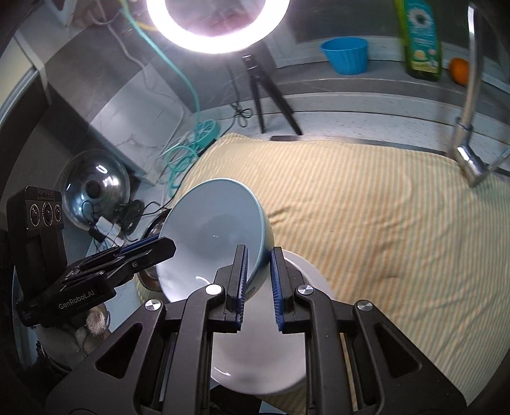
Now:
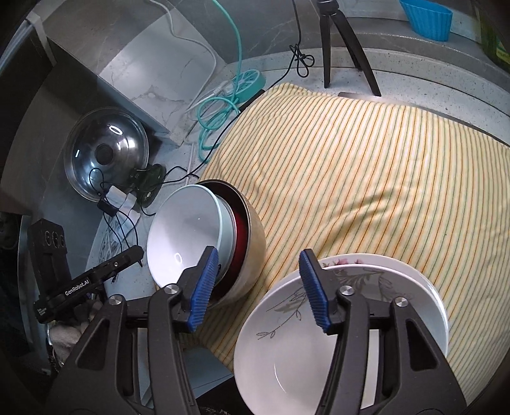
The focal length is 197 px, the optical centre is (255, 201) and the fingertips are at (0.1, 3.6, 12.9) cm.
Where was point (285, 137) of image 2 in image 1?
[225, 176]
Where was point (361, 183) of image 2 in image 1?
[268, 204]
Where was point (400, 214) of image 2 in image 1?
[294, 221]
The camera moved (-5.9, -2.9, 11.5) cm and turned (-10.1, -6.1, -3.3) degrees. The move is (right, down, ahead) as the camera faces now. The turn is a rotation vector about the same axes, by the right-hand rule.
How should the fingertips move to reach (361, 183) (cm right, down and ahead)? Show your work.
Match in image 1: (268, 204)
Lens distortion: too large to triangulate
Depth ≈ 19.0 cm
Right of the camera ≈ 11.4 cm
Down from the camera ≈ -2.0 cm
From the fingertips = (right, down, depth) - fingertips = (11.4, -2.0, 19.0) - (0.1, 3.6, 12.9) = (11.3, -5.6, 6.1) cm
Is that point where the fingertips would close? no
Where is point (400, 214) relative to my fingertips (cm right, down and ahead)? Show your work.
Match in image 1: (294, 221)
Lens distortion: too large to triangulate
Depth ≈ 15.6 cm
Right of the camera ≈ 14.3 cm
Down from the camera ≈ 1.3 cm
From the fingertips = (right, down, depth) - fingertips = (14.3, 1.3, 15.6) - (0.1, 3.6, 12.9) = (14.2, -2.3, 2.7) cm
Is that point where the fingertips would close? no
